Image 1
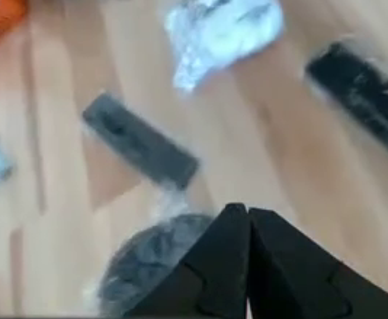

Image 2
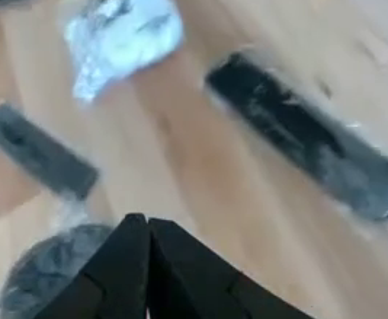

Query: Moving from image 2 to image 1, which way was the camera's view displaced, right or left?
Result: left
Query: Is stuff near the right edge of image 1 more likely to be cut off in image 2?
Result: no
